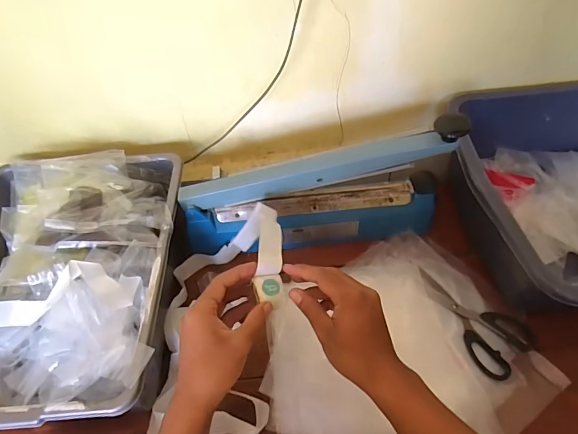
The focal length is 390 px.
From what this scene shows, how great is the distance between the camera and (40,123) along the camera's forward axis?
630mm

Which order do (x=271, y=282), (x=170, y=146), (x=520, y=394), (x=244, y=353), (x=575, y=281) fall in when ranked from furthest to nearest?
(x=170, y=146), (x=575, y=281), (x=520, y=394), (x=271, y=282), (x=244, y=353)

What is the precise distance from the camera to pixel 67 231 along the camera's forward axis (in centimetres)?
48.4

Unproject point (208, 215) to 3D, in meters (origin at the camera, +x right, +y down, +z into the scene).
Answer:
(-0.122, -0.002, 0.588)

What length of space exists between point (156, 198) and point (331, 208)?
262 millimetres

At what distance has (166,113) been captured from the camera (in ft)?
2.135

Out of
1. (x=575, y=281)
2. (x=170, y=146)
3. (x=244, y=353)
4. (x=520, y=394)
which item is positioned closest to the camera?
(x=244, y=353)

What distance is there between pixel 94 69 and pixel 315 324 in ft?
1.710

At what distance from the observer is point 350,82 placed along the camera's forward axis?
2.030ft

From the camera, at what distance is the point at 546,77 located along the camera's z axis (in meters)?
0.652

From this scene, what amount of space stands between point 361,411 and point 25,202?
0.545 meters

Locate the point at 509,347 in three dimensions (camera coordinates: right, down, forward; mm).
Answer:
(302, 178, 532)

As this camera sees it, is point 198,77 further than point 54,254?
Yes

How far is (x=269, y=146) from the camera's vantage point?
2.288 ft

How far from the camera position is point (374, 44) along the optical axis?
577 mm

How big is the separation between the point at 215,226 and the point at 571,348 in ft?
1.726

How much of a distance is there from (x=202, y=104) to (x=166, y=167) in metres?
0.124

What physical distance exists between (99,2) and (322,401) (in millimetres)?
652

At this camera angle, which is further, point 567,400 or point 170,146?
point 170,146

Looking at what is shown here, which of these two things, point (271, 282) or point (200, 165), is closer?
point (271, 282)

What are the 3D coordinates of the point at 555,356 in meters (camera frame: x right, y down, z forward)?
(0.356, 0.186, 0.519)

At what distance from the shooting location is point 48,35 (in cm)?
57.4

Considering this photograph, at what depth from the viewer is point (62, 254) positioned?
474mm
